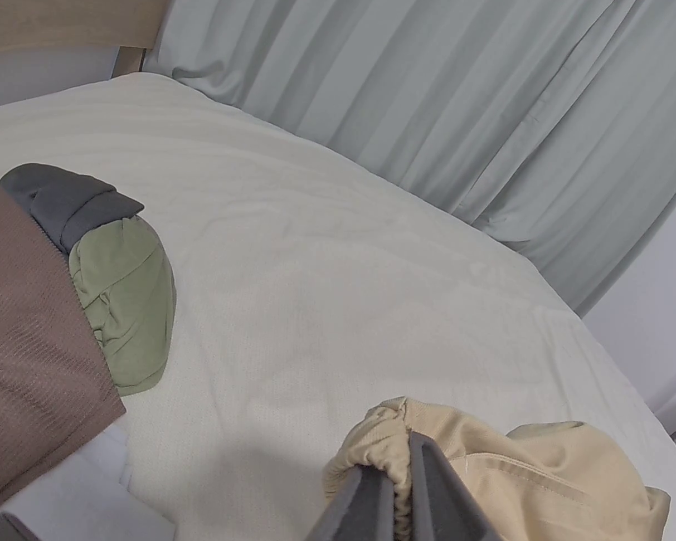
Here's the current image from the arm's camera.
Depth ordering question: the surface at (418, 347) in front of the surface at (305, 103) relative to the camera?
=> Yes
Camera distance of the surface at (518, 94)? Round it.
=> 0.94 m
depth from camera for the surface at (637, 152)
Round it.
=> 0.96 m
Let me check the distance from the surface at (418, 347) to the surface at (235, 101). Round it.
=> 1.06 m
